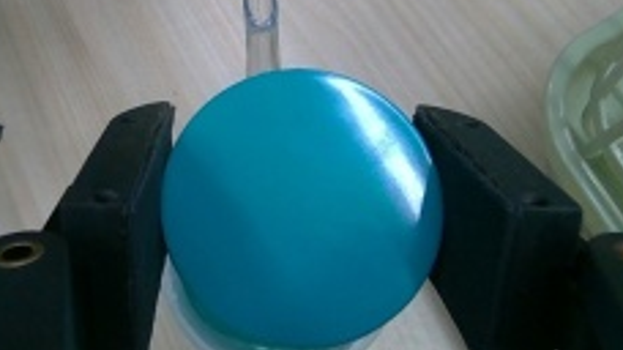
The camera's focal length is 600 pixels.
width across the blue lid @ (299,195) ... 38 millimetres.
